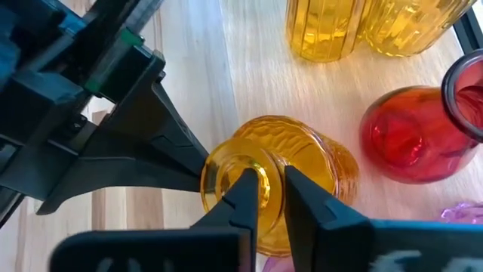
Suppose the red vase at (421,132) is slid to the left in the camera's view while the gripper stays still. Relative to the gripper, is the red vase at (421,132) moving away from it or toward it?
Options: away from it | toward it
toward it
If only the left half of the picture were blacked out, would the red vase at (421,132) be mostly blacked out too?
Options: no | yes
no
